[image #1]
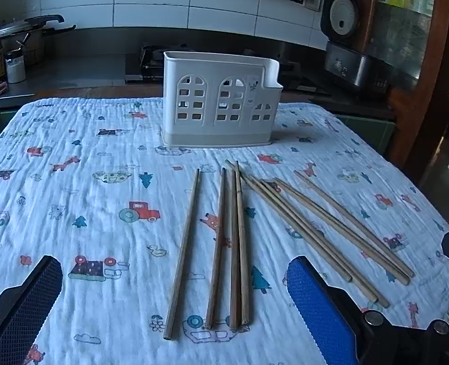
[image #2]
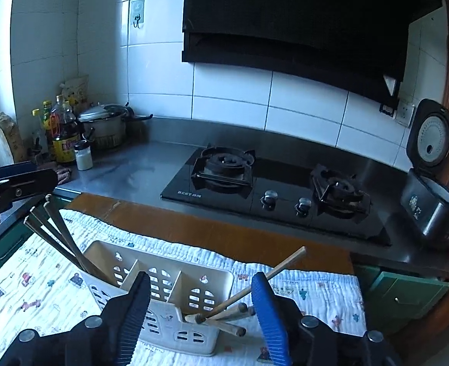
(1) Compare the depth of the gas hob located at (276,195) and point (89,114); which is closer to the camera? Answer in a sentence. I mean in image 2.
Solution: The nearer to the camera, of the gas hob located at (276,195) and point (89,114), is the gas hob located at (276,195).
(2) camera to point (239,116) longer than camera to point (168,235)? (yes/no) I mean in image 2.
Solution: yes
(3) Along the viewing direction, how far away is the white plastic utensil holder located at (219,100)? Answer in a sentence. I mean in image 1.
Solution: The image puts the white plastic utensil holder located at (219,100) at a depth of 41.6 centimetres.
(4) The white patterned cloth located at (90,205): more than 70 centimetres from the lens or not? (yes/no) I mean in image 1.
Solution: no
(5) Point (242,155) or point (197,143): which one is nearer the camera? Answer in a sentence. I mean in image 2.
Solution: The nearer to the camera, of point (242,155) and point (197,143), is point (242,155).
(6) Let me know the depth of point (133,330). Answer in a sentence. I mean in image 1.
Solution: Relative to the camera, point (133,330) sits at a depth of 19.5 centimetres.
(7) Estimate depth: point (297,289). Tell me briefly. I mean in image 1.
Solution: The camera's distance to point (297,289) comes out to 10.8 centimetres.
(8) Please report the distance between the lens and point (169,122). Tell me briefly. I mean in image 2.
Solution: In camera coordinates, point (169,122) has a depth of 105.0 centimetres.
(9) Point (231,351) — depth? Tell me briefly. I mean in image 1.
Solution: Point (231,351) has a depth from the camera of 19.7 centimetres.
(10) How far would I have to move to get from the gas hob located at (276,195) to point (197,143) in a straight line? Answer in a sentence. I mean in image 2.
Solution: Going straight from the gas hob located at (276,195) to point (197,143) covers 50.6 centimetres.
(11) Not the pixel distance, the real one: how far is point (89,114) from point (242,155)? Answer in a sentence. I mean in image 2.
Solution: A string stretched from point (89,114) to point (242,155) would measure 67.2 centimetres.
